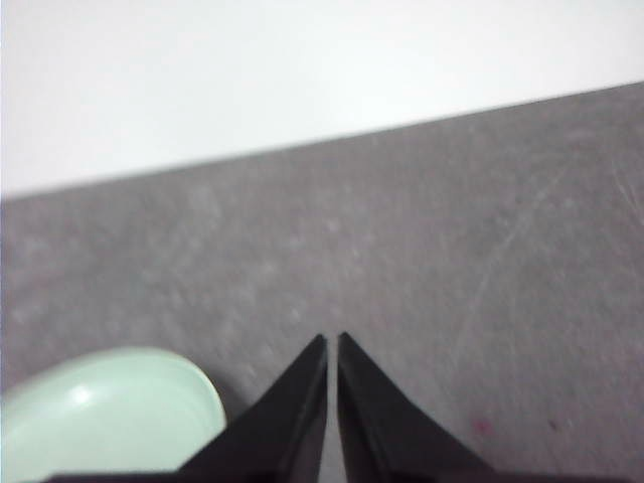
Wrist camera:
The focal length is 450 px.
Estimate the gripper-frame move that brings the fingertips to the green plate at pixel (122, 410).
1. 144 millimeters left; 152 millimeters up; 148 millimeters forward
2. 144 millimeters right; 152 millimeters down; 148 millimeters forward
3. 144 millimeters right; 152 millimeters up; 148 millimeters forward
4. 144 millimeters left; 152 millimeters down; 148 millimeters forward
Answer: 4. 144 millimeters left; 152 millimeters down; 148 millimeters forward
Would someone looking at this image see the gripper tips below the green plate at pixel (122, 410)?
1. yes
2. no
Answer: 2. no
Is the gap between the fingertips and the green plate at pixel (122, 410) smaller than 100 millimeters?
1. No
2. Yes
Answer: 1. No
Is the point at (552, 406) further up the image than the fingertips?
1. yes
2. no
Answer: 2. no
